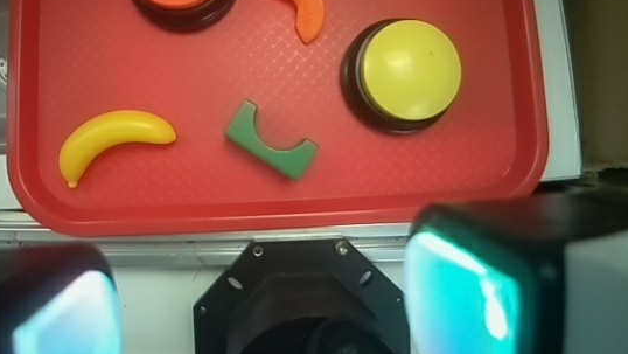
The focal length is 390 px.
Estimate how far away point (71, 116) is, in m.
0.29
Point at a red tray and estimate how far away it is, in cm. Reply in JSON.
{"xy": [263, 205], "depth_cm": 28.5}
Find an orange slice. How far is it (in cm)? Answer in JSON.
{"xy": [299, 2], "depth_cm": 28.6}
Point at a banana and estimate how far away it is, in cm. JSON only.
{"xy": [112, 138], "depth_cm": 26.8}
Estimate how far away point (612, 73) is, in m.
0.27
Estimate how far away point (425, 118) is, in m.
0.26
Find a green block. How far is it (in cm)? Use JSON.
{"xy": [266, 153], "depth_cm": 26.5}
